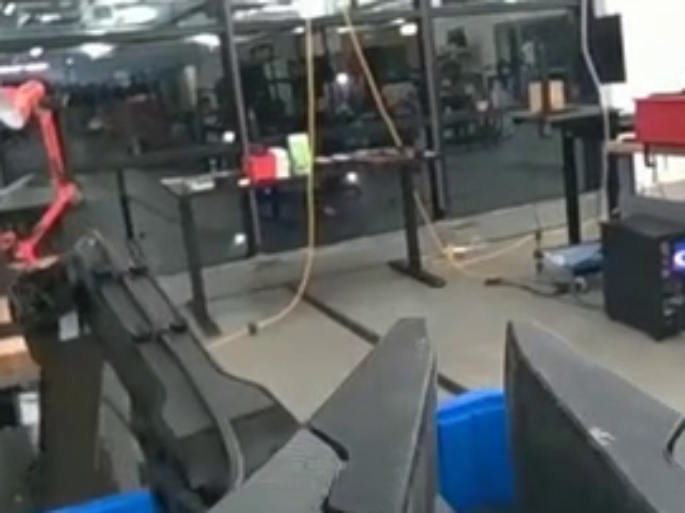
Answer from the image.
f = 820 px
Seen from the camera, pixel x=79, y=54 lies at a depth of 16.6ft.
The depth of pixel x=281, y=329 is 14.8ft.
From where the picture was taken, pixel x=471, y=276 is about 16.6ft away.
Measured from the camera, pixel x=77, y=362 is 2.2ft away.
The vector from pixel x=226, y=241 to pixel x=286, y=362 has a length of 4.8ft.
